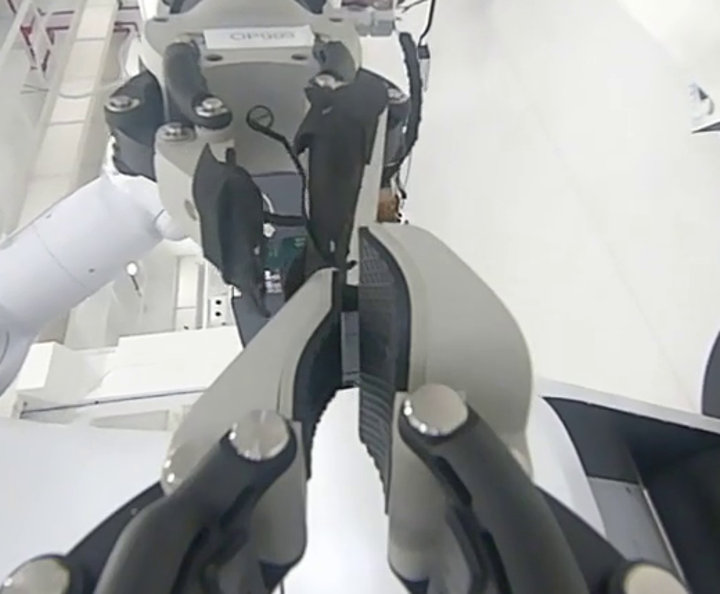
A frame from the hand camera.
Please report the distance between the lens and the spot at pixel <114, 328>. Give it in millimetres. Along the camera's viewing axis, the spot at pixel <114, 328> is 5802 millimetres out.
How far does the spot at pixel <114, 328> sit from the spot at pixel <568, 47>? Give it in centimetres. The spot at pixel <568, 47> and the spot at pixel <114, 328> sit about 504 centimetres from each other.
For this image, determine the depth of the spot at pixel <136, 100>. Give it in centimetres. The camera sees the spot at pixel <136, 100> at a depth of 22 centimetres.
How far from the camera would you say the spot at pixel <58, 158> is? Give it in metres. The spot at pixel <58, 158> has a depth from the camera of 6.23 metres.
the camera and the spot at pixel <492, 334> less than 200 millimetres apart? Yes
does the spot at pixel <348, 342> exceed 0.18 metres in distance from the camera No
